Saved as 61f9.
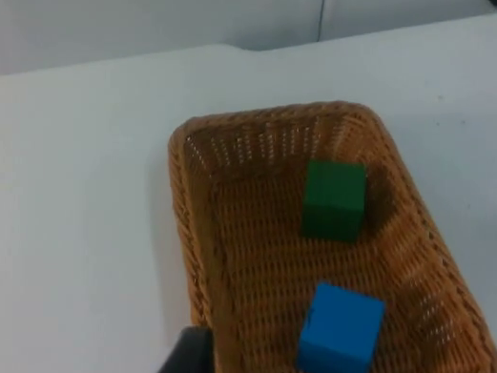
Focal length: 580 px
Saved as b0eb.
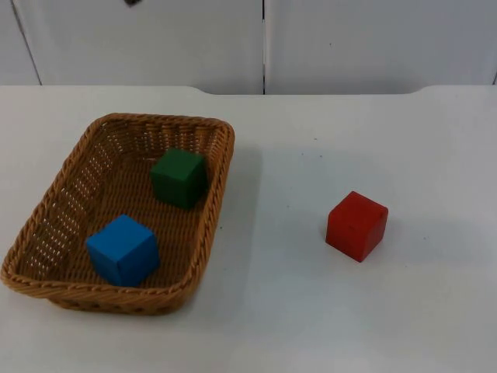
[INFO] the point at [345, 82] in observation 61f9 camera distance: 67.0 centimeters
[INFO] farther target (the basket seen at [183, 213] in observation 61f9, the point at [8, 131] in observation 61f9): The point at [8, 131] in observation 61f9
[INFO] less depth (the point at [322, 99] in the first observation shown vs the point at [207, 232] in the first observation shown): The point at [207, 232] in the first observation shown
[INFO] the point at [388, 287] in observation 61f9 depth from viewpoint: 48.1 centimeters
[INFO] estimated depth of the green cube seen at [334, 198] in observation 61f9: 47.7 centimeters
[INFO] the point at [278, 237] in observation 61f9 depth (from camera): 51.2 centimeters
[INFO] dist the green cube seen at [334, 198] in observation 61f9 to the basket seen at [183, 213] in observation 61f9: 12.3 centimeters
